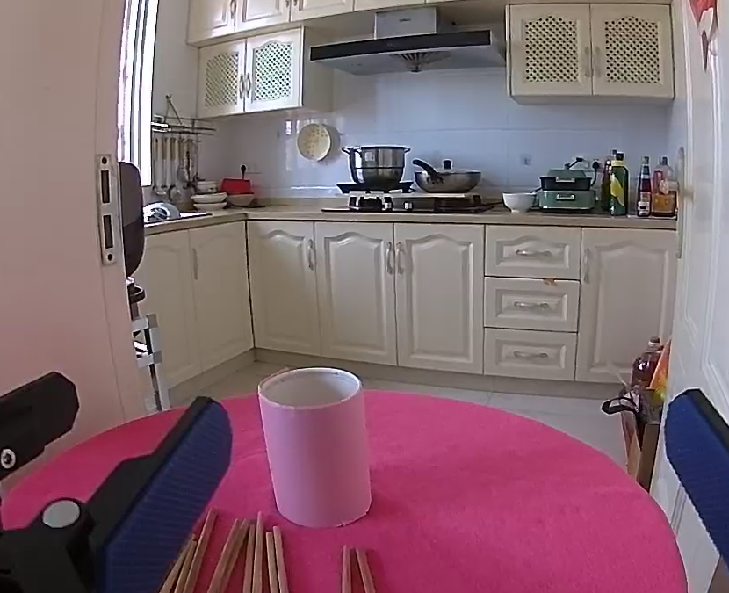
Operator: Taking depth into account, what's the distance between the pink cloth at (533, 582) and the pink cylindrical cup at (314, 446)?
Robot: 0.6 ft
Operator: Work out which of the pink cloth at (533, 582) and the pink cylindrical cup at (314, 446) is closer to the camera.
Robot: The pink cloth
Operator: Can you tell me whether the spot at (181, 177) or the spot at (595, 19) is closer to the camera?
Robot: The spot at (595, 19)
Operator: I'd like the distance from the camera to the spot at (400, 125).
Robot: 8.8 ft
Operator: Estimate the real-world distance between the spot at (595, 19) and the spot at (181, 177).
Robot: 7.4 ft
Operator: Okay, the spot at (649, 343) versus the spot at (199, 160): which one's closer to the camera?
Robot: The spot at (649, 343)
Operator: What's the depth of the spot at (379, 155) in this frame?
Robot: 8.3 ft
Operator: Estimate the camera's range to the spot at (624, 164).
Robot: 7.4 ft
